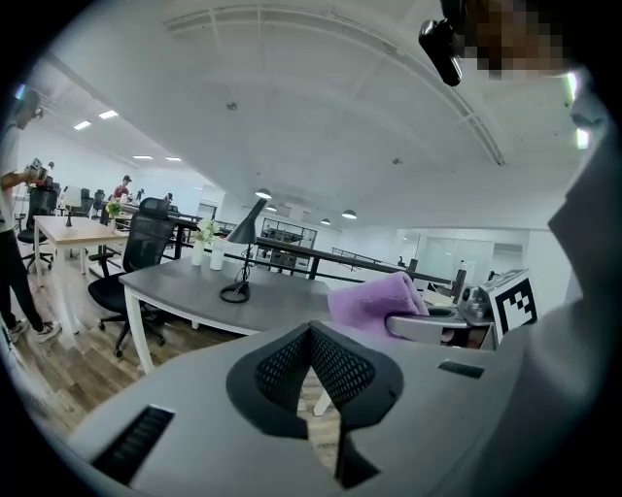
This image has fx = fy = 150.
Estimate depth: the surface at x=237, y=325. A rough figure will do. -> 19 inches
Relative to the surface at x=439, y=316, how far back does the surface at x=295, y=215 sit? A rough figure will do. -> 275 inches
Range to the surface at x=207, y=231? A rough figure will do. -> 33 inches
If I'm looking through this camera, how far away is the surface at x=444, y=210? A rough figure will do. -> 122 inches
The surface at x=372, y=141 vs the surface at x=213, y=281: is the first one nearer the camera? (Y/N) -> N
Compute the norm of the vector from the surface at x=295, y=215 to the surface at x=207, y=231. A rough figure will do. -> 255 inches
